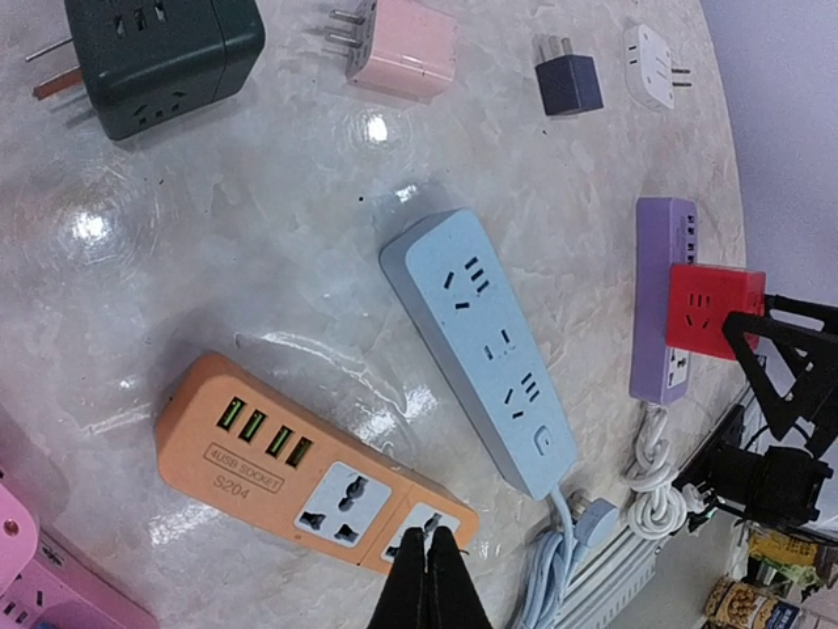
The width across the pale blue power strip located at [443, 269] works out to 5 cm.
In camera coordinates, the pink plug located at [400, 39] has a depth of 17 cm.
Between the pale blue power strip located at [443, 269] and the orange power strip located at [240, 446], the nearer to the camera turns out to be the orange power strip.
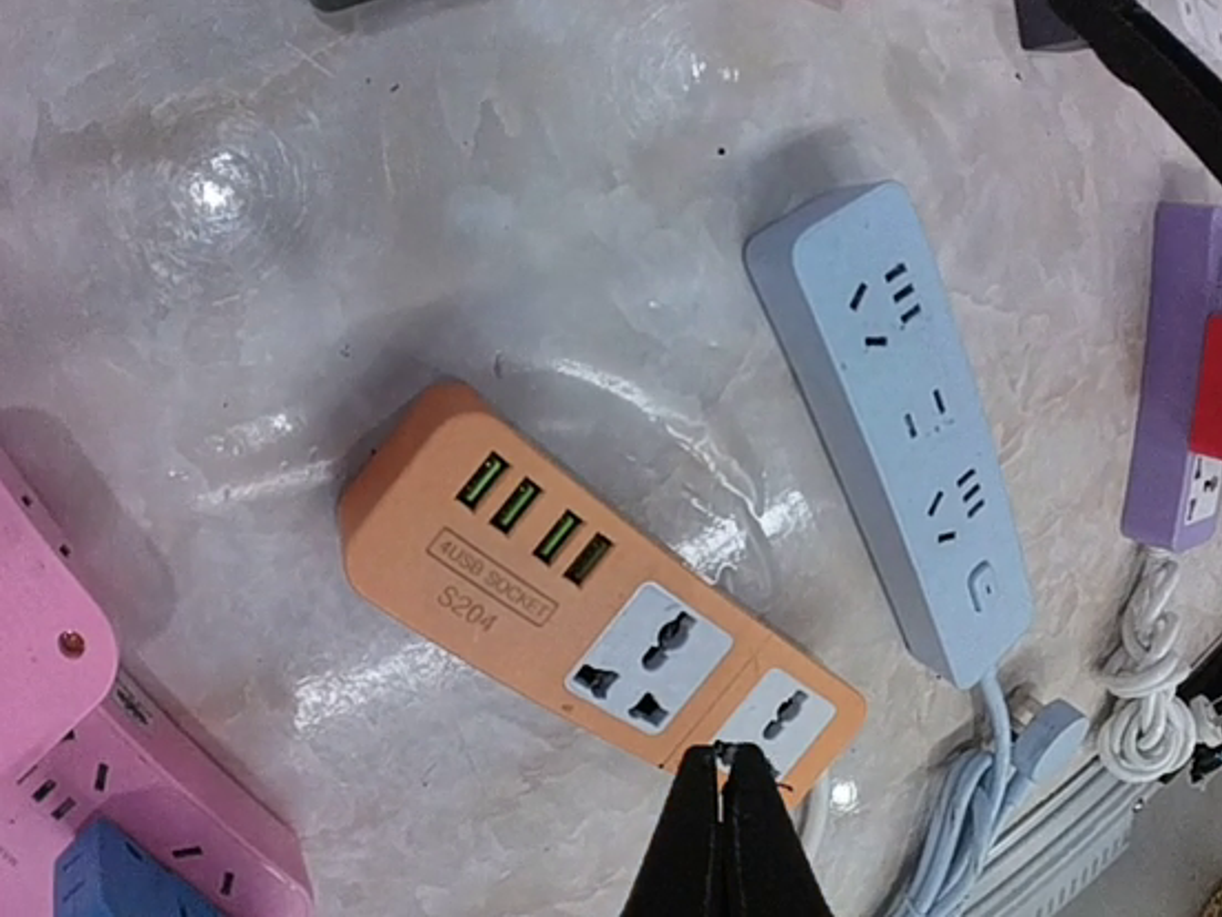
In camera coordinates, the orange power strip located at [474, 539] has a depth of 16 cm.
